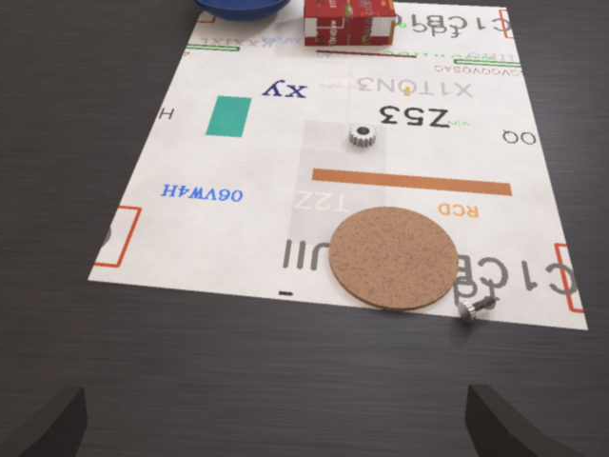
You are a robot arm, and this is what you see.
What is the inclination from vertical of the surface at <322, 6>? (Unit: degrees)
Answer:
90 degrees
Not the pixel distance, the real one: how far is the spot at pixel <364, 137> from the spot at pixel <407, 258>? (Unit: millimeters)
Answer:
129 mm
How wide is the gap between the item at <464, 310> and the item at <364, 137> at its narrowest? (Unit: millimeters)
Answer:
171 mm
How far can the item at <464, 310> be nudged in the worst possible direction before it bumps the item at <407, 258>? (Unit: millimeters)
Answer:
12 mm
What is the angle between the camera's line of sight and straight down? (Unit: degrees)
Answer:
41 degrees
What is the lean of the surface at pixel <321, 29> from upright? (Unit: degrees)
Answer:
0 degrees
